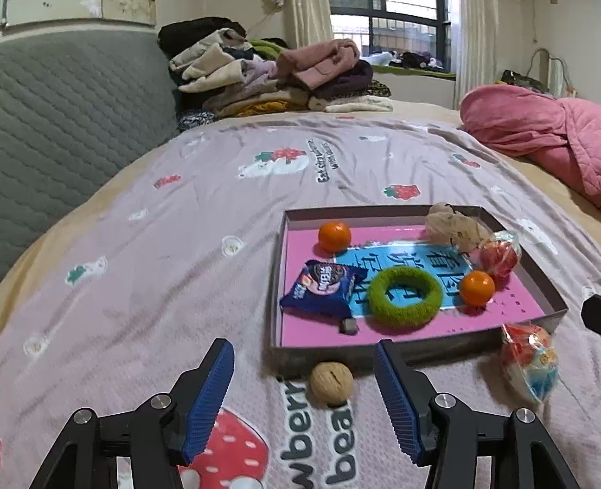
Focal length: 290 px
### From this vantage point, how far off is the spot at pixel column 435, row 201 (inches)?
17.5 in

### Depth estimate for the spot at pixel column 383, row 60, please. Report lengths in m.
2.391 m

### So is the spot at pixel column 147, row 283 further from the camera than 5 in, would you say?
yes

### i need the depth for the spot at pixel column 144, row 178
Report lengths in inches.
23.7 in

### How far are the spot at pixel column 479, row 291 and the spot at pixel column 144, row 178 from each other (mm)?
688 mm

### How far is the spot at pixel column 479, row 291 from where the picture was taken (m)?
0.233 m

